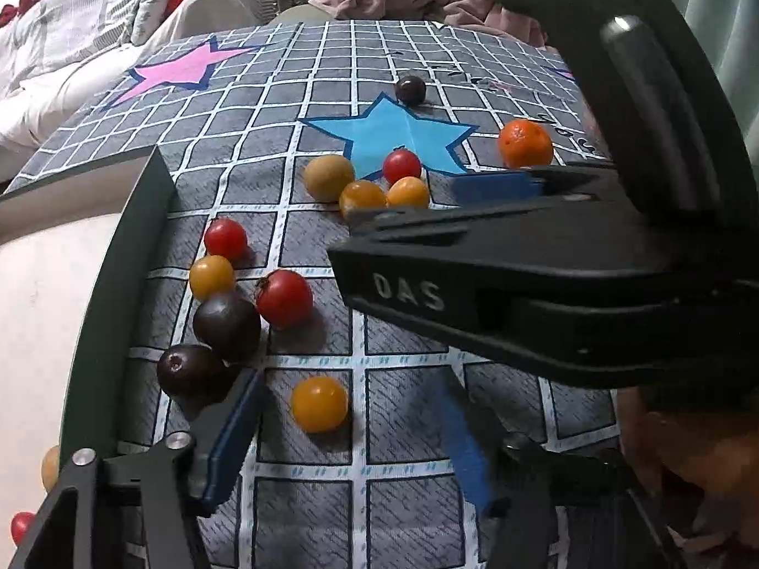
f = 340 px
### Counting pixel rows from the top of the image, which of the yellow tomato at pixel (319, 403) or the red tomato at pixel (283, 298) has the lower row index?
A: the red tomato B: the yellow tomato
A

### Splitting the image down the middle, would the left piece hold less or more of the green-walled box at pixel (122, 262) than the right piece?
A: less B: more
B

